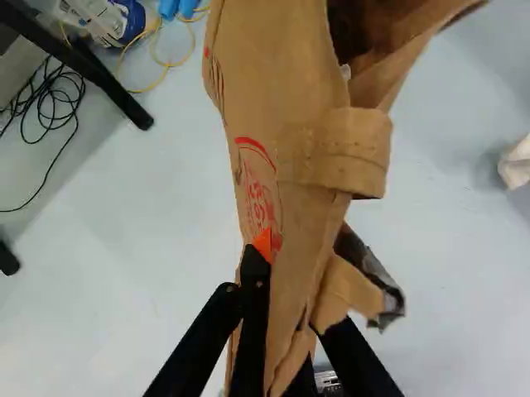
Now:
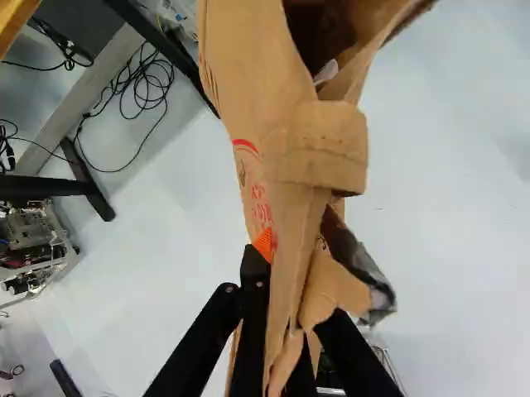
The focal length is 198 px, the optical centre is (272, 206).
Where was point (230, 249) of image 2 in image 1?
[173, 286]
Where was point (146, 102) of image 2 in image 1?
[53, 120]
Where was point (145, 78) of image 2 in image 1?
[50, 94]
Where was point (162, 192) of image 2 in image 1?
[78, 227]
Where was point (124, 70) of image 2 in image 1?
[26, 88]
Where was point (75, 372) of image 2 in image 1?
out of view
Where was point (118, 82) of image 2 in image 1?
[18, 102]
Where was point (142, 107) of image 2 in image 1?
[48, 127]
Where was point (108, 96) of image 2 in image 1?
[7, 119]
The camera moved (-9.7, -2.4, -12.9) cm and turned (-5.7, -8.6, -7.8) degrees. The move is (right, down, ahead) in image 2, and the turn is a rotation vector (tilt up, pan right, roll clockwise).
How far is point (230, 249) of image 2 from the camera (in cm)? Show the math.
Match in image 1: (173, 286)
Lens distortion: small
Corrected for the turn = (173, 286) rotated by (5.7, 8.6, 7.8) degrees = (202, 249)
Shift in x = 202 − 230 = -28 px
Pixels from centre = 202 − 272 = -70 px
Depth = (focal length × move right − pixels from centre × move ahead) ÷ shift = (198 × (-9.7) − (-70) × (-12.9)) ÷ (-28) = (-1920.6 − 903) ÷ (-28) = -2823.6 ÷ (-28) = 100.8 cm
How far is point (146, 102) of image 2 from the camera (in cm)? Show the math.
Match in image 1: (53, 120)
Lens distortion: too large to triangulate
Depth by eye ≈ 106.1 cm
